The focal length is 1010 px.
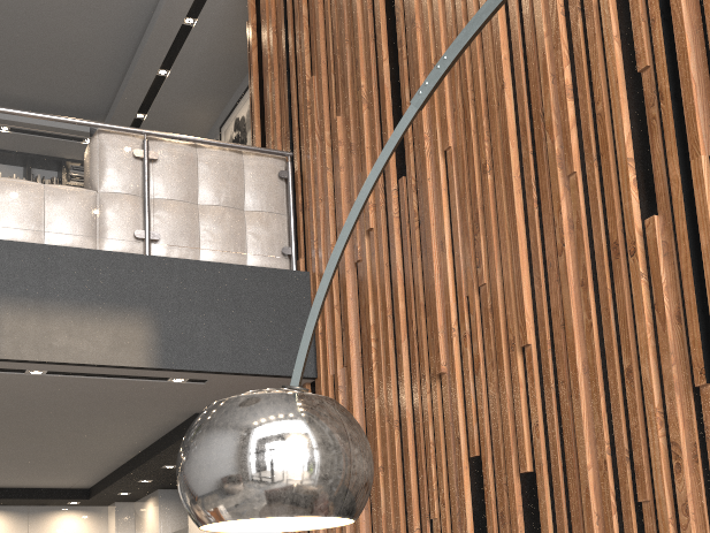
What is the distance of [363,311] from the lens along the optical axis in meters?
4.99

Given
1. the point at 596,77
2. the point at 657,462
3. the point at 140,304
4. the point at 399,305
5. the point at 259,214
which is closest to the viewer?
the point at 657,462

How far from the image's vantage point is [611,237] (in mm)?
3373

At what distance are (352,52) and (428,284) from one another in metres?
1.56

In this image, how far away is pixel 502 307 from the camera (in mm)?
3903

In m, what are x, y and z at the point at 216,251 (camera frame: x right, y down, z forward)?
(-0.75, -0.08, 5.53)

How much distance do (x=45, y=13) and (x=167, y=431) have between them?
3.44 meters

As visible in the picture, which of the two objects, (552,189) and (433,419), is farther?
(433,419)

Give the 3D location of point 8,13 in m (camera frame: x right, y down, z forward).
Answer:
(-2.61, -1.88, 7.88)

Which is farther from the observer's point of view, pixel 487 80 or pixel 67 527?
pixel 67 527

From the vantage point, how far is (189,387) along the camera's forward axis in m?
5.46

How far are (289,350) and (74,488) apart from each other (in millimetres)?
4296

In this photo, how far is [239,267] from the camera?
17.8ft

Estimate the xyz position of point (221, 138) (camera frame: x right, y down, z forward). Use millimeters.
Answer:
(-1156, -1081, 8931)

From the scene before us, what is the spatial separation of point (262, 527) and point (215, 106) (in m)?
7.55

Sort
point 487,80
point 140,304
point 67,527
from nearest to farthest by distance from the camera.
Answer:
1. point 487,80
2. point 140,304
3. point 67,527

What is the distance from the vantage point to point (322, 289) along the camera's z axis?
1622 mm

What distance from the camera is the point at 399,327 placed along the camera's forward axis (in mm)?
4589

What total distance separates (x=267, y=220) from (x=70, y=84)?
3.92 meters

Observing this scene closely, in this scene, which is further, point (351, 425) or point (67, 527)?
point (67, 527)

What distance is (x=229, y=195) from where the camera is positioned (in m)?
5.65

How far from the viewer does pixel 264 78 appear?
6608 millimetres

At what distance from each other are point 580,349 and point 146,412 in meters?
3.31
